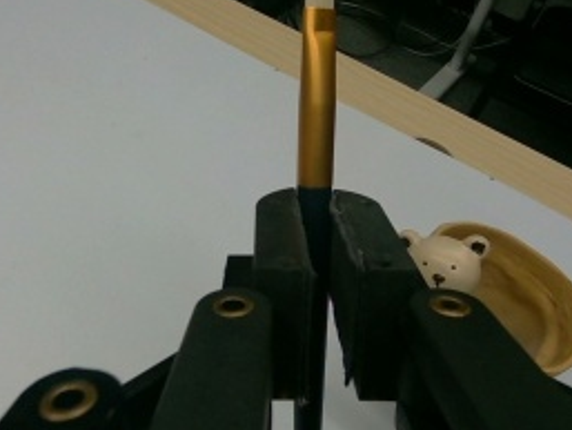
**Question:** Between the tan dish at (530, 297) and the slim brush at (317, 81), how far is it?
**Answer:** Roughly 200 mm.

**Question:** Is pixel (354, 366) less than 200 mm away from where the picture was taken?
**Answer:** Yes

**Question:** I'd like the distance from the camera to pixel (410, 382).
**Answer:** Approximately 73 mm.

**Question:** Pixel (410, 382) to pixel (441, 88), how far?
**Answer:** Roughly 1712 mm in a straight line.

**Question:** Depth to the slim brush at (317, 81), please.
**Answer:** The slim brush at (317, 81) sits about 84 mm away.

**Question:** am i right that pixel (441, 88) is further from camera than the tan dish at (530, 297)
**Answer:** Yes

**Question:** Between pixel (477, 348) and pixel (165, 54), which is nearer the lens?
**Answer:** The closer one is pixel (477, 348).

